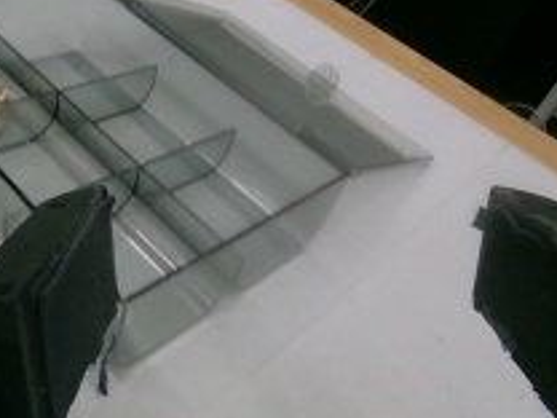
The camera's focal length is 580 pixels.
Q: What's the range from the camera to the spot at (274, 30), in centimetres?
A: Its depth is about 43.4 cm.
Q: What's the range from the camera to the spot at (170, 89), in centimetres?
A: Its depth is about 30.0 cm.
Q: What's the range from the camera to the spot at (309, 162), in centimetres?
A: Its depth is about 25.8 cm.
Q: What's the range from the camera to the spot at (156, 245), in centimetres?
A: Its depth is about 24.1 cm.
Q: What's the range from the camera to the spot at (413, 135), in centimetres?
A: Its depth is about 38.1 cm.
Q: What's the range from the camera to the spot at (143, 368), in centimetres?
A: Its depth is about 20.2 cm.
